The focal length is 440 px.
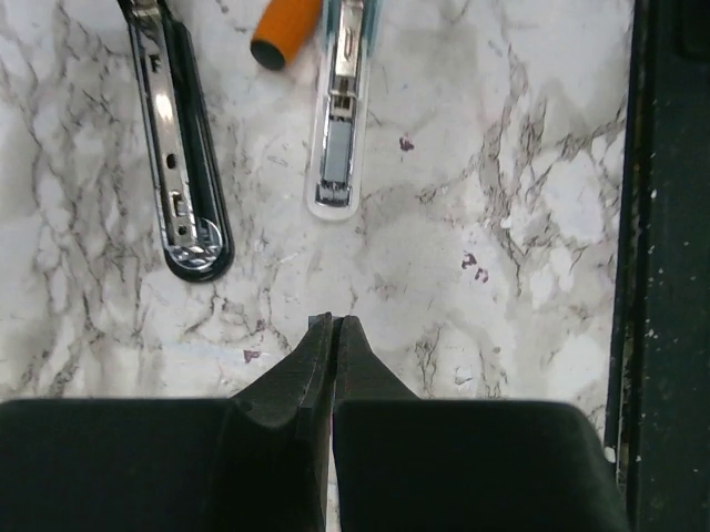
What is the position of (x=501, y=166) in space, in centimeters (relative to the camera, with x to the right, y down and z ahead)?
(8.8, -6.4, 26.7)

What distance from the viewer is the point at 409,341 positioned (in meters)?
0.25

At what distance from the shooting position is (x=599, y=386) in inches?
10.08

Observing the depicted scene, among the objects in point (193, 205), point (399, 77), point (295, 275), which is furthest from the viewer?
point (399, 77)

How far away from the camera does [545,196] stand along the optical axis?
0.876 feet

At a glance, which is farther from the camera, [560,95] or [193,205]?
[560,95]

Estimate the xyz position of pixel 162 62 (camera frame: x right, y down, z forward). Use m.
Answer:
(-0.104, -0.110, 0.228)

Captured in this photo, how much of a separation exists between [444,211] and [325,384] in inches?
7.42

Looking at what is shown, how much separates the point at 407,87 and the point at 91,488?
274mm

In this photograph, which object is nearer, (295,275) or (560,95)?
(295,275)

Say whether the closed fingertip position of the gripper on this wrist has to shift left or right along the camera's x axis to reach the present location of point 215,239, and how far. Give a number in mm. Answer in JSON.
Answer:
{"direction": "left", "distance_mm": 71}

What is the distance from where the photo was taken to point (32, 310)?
9.14 inches

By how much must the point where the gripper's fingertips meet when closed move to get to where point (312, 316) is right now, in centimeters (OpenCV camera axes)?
(-1.9, 0.7, 9.6)

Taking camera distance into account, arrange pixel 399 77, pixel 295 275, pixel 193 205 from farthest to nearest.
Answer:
pixel 399 77, pixel 295 275, pixel 193 205

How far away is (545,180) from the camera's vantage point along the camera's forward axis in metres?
0.27

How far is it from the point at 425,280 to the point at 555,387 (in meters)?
0.10

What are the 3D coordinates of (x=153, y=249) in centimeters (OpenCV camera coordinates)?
(-11.4, -1.2, 24.2)

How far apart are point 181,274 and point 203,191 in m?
0.05

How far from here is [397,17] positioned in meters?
0.27

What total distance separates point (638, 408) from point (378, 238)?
187 mm

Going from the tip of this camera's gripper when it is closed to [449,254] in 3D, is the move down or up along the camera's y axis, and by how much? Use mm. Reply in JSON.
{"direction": "up", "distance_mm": 29}

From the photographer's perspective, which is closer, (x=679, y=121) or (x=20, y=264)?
(x=20, y=264)

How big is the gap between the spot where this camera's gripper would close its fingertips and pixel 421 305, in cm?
11.1

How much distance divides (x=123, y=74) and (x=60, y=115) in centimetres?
4.3

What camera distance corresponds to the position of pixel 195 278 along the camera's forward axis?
0.774 feet

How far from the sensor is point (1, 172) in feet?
0.78

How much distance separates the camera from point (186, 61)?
0.804 ft
